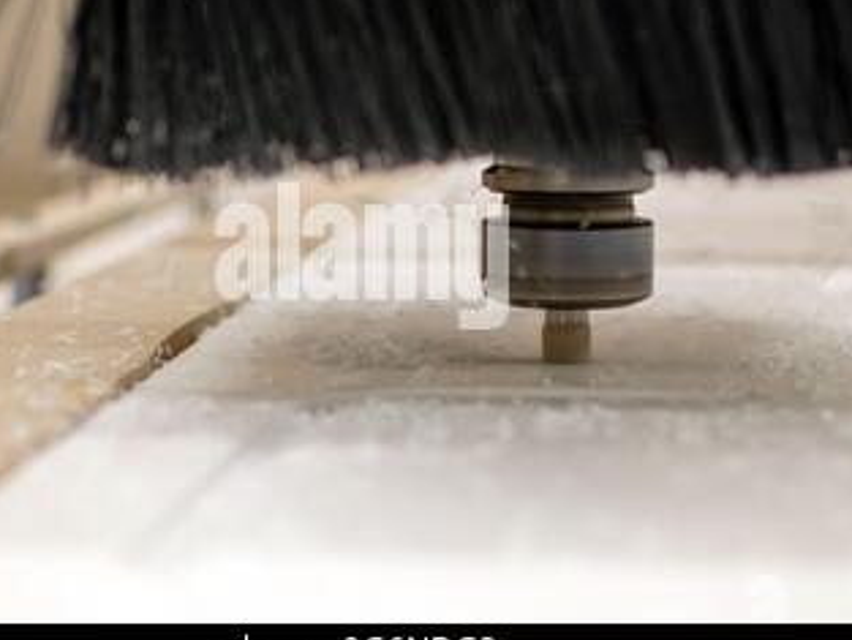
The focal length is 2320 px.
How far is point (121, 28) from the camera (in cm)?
68.9
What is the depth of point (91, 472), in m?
0.600
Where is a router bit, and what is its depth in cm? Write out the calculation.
Location: (567, 249)
Edge pixels: (553, 170), (586, 360)
Apparent span = √((586 - 553)² + (360 - 170)²) = 193 px
Actual span ≈ 5.7 cm
Depth = focal length × actual span / apparent span = 2320 × 5.7 / 193 = 68.5 cm
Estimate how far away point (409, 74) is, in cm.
67.5
